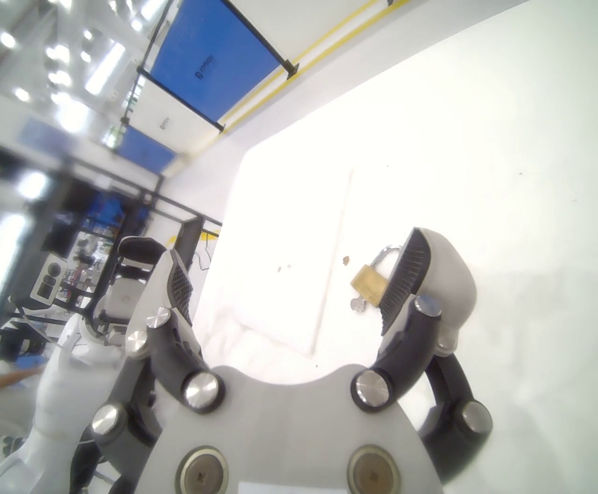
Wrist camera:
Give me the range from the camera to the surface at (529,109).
218 millimetres.
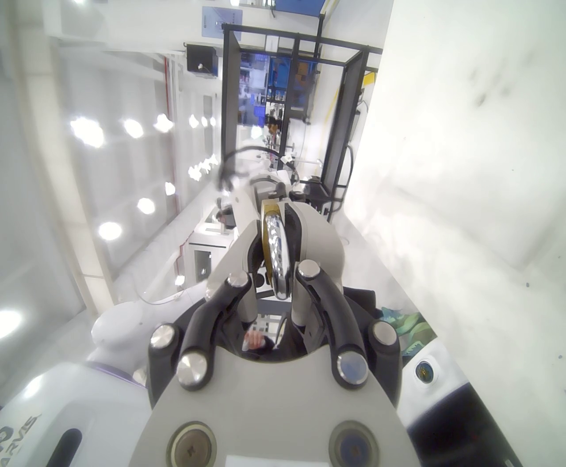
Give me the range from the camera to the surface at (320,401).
54 millimetres.
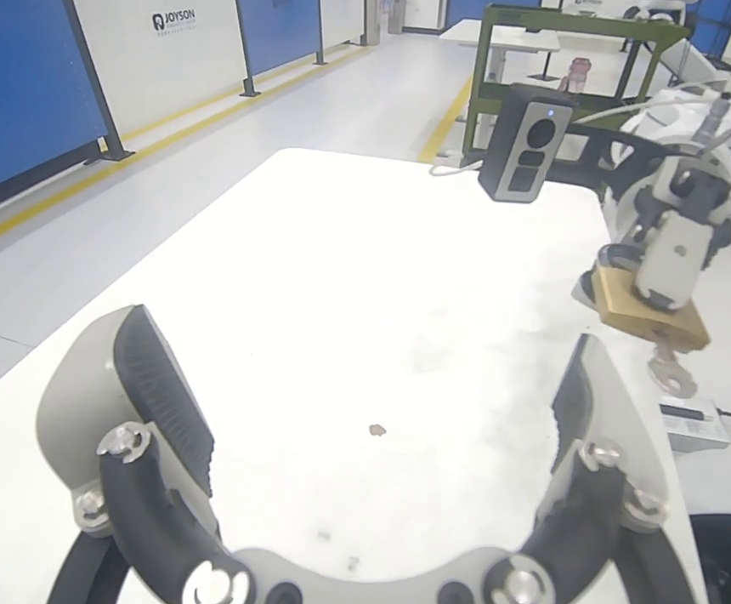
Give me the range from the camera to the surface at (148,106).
2489 millimetres.
